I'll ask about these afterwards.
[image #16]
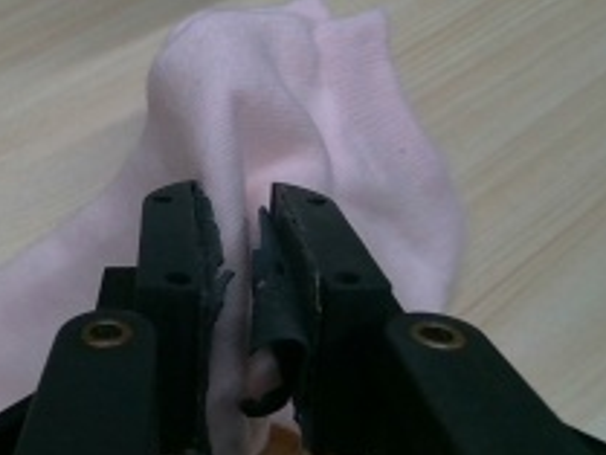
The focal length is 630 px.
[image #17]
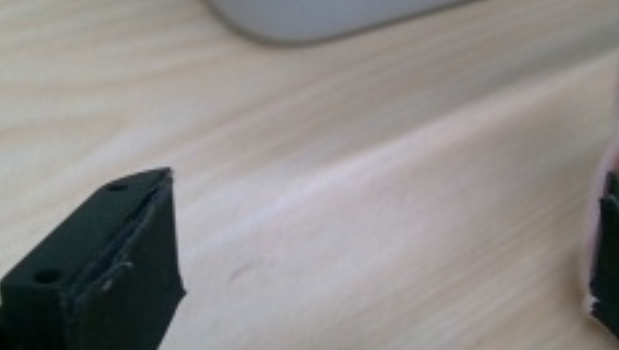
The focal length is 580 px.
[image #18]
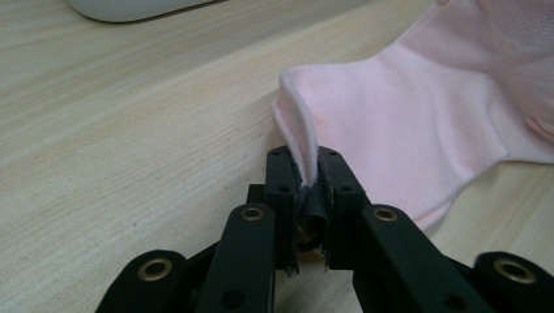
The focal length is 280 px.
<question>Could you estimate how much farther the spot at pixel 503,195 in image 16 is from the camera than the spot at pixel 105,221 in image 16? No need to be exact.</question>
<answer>5 cm</answer>
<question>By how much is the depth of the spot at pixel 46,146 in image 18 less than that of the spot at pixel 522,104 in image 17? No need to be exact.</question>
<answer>9 cm</answer>
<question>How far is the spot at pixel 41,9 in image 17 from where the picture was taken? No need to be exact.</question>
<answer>19 cm</answer>
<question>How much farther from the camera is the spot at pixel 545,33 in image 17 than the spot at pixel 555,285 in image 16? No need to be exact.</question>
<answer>4 cm</answer>
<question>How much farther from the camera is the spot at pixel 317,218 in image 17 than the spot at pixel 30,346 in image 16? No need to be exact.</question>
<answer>4 cm</answer>
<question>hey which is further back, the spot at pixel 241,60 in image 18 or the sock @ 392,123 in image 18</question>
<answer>The spot at pixel 241,60 in image 18</answer>
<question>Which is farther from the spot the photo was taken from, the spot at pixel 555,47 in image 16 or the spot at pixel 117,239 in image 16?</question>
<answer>The spot at pixel 555,47 in image 16</answer>
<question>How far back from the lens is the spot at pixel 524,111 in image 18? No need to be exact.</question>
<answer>14 cm</answer>
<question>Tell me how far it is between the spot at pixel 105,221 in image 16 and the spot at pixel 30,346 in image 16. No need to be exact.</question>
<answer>3 cm</answer>
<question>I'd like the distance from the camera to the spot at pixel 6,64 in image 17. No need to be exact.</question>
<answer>18 cm</answer>
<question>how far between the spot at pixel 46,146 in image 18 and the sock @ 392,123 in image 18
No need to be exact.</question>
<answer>14 cm</answer>
